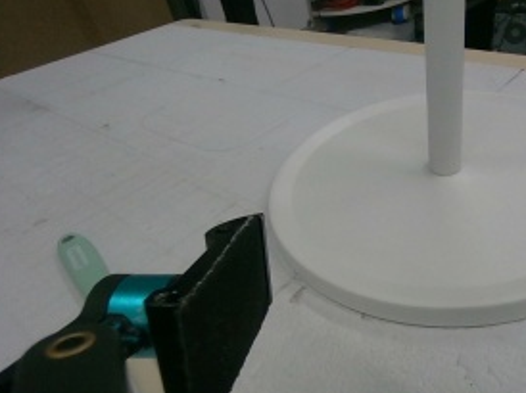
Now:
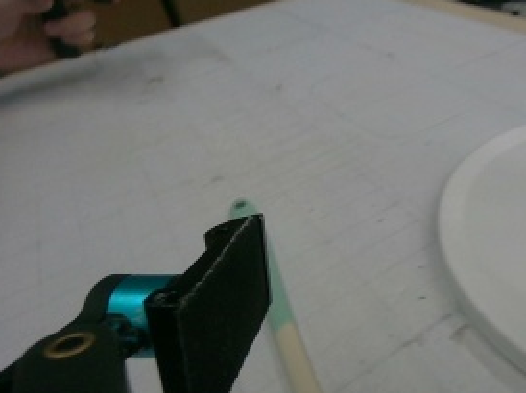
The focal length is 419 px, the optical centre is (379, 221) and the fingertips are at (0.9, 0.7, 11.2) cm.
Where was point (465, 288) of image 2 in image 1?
[299, 258]
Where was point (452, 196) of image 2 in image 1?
[280, 185]
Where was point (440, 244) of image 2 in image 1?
[272, 227]
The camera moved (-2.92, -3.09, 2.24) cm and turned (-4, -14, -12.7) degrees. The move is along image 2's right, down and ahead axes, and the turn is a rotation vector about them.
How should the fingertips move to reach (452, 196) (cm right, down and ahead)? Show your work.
Match in image 1: (280, 185)
Lens distortion: small
Without the rotation = (280, 185) rotated by (4, 14, 12.7) degrees = (396, 147)
Disparity in x = 396 - 452 = -56 px
Pixels from centre = 396 - 379 = 17 px
Depth = (focal length * move right - pixels from centre * move ahead) / disparity = (419 * (-2.92) - 17 * 2.24) / (-56) = (-1223.48 - 38.08) / (-56) = -1261.56 / (-56) = 22.5 cm
Right of the camera = (x - centre x) * depth / focal length = (452 - 379) * 22.5 / 419 = 3.9 cm
Down from the camera = (y - centre y) * depth / focal length = (196 - 221) * 22.5 / 419 = -1.3 cm
From the fingertips = (right, down, depth) - fingertips = (3.9, -1.3, 22.5) - (0.9, 0.7, 11.2) = (3.0, -2.0, 11.3) cm
Would closing now pinch that exact spot? no
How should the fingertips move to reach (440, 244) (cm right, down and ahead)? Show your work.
Match in image 1: (272, 227)
Lens distortion: small
Without the rotation = (272, 227) rotated by (4, 14, 12.7) degrees = (380, 186)
Disparity in x = 380 - 440 = -60 px
Pixels from centre = 380 - 379 = 1 px
Depth = (focal length * move right - pixels from centre * move ahead) / disparity = (419 * (-2.92) - 1 * 2.24) / (-60) = (-1223.48 - 2.24) / (-60) = -1225.72 / (-60) = 20.4 cm
Right of the camera = (x - centre x) * depth / focal length = (440 - 379) * 20.4 / 419 = 3.0 cm
Down from the camera = (y - centre y) * depth / focal length = (244 - 221) * 20.4 / 419 = 1.1 cm
From the fingertips = (right, down, depth) - fingertips = (3.0, 1.1, 20.4) - (0.9, 0.7, 11.2) = (2.1, 0.4, 9.2) cm
Would closing now pinch that exact spot? no
